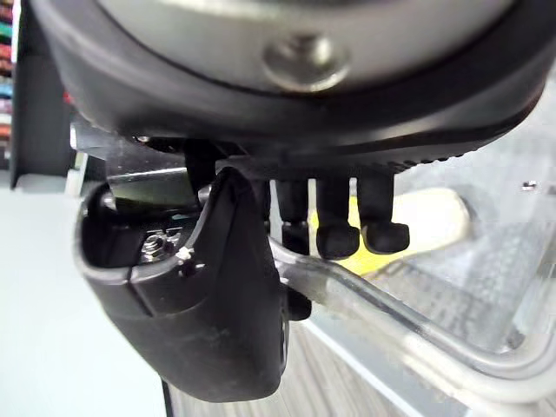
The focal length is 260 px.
Query: Estimate how far from the lens the spot at x=285, y=273 is.
Result: 4.4 inches
Query: State how much farther from the camera the spot at x=266, y=251 is than the spot at x=457, y=88.
Result: 1.3 inches
Query: depth from camera for the spot at x=432, y=88
Result: 2.0 inches
